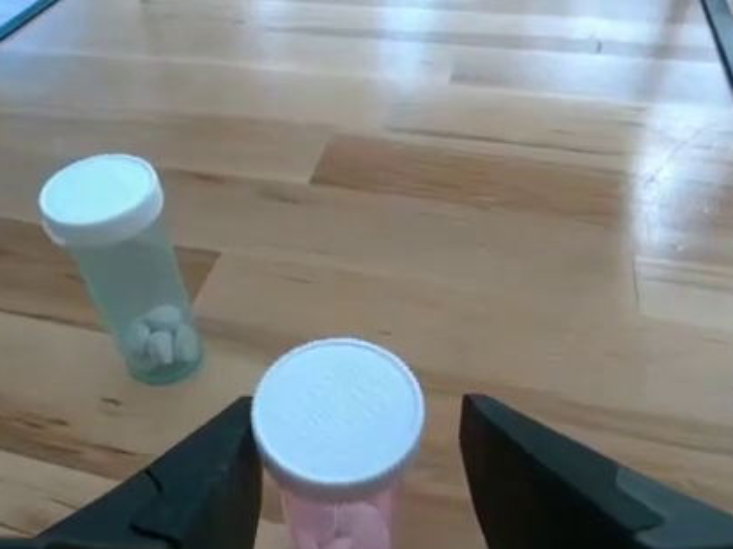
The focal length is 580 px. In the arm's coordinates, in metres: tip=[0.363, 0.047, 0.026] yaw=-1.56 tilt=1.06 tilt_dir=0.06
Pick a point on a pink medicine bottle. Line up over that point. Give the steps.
Pink medicine bottle: pixel (335, 530)
Where the gripper would land: (373, 415)
Offset right in the picture ≈ -0.007 m
Offset up in the picture ≈ -0.020 m
Picture right, in the arm's axes = (cos(yaw), sin(yaw)) = (cos(-1.56), sin(-1.56)) = (0.011, -1.000)
Picture up, in the arm's axes = (-sin(yaw), cos(yaw)) = (1.000, 0.011)
Move = offset right × picture right + offset up × picture up = -0.007 × (0.011, -1.000) + (-0.020) × (1.000, 0.011) = (-0.020, 0.007) m
New position = tip + move = (0.363, 0.047) + (-0.020, 0.007) = (0.343, 0.054) m
Length of the move = √((-0.020)² + 0.007²) = 0.021 m
Already lined up (within 0.02 m)? 0.021 ≥ 0.02, so no
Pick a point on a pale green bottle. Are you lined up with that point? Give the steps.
Pale green bottle: pixel (131, 266)
Where the gripper would land: (373, 415)
Offset right in the picture ≈ -0.054 m
Offset up in the picture ≈ 0.039 m
Picture right, in the arm's axes = (cos(yaw), sin(yaw)) = (cos(-1.56), sin(-1.56)) = (0.011, -1.000)
Picture up, in the arm's axes = (-sin(yaw), cos(yaw)) = (1.000, 0.011)
Move = offset right × picture right + offset up × picture up = -0.054 × (0.011, -1.000) + 0.039 × (1.000, 0.011) = (0.038, 0.054) m
New position = tip + move = (0.363, 0.047) + (0.038, 0.054) = (0.401, 0.101) m
Length of the move = √(0.038² + 0.054²) = 0.066 m
Lined up (within 0.02 m)? 0.066 ≥ 0.02, so no
